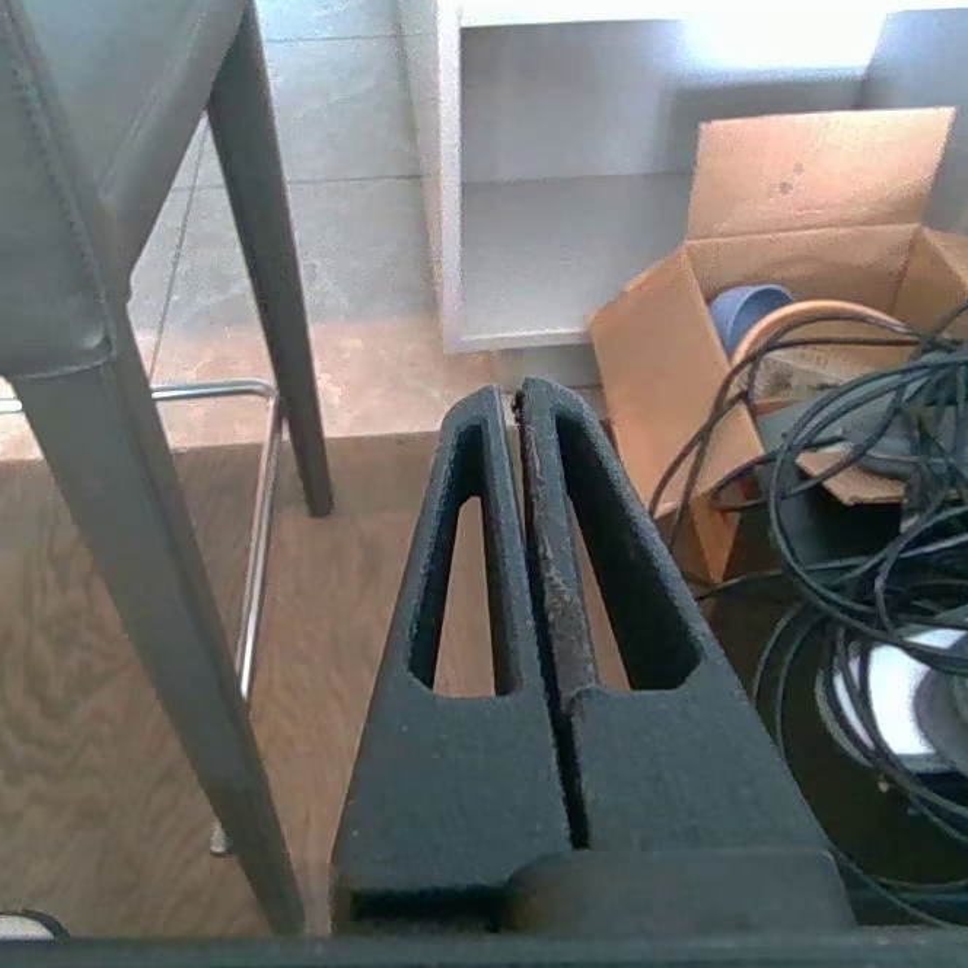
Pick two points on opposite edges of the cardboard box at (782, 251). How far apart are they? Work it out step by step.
Physical span ≈ 36.5 cm
Edge pixels: (597, 358), (939, 162)
Apparent span = sqrt((939 - 597)^2 + (358 - 162)^2) = 394 px
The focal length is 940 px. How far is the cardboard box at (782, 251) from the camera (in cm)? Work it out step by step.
Distance = focal length * physical span / apparent span = 940 * 36.5 / 394 = 87.1 cm
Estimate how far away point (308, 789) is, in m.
0.76
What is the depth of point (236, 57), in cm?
67.8
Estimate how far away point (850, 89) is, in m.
1.16
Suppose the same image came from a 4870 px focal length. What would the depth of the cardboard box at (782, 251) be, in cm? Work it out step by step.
Distance = focal length * physical span / apparent span = 4870 * 36.5 / 394 = 451.2 cm
